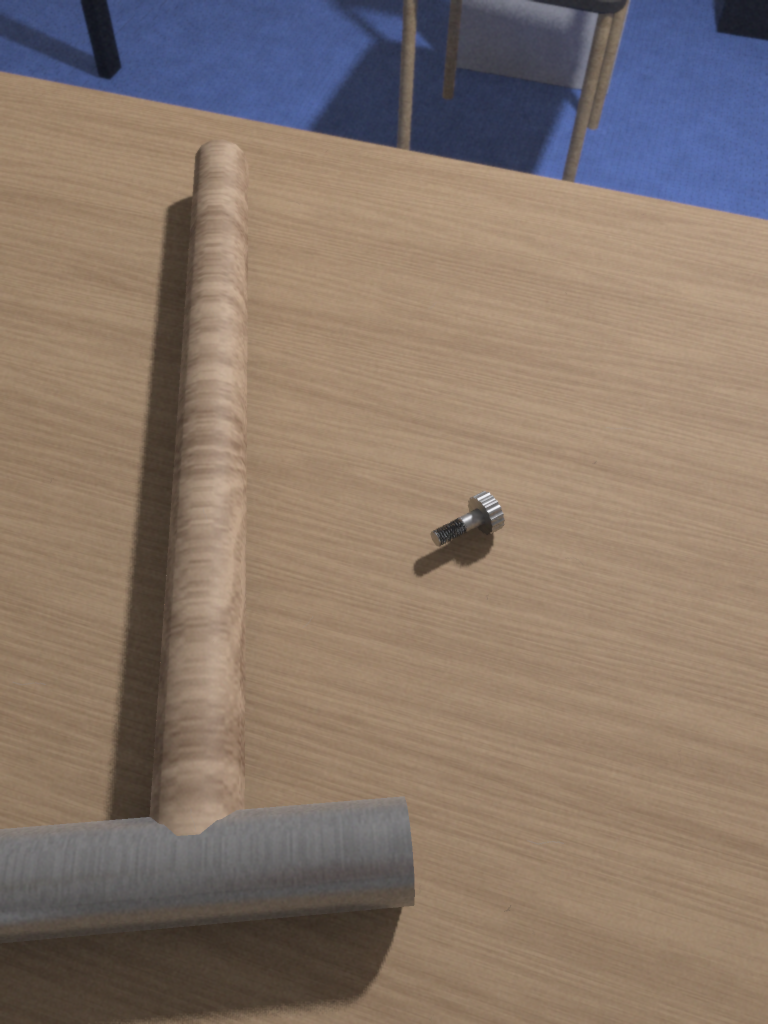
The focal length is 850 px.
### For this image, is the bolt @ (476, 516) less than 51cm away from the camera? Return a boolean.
true

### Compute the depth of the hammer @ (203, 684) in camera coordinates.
23.4cm or so.

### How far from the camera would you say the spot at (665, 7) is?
It's roughly 253.2cm from the lens.

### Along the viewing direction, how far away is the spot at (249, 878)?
I'd estimate 20.6cm.

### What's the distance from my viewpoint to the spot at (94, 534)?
Approximately 29.2cm.

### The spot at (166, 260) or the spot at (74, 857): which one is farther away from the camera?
the spot at (166, 260)

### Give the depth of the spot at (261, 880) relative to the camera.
20.6cm.

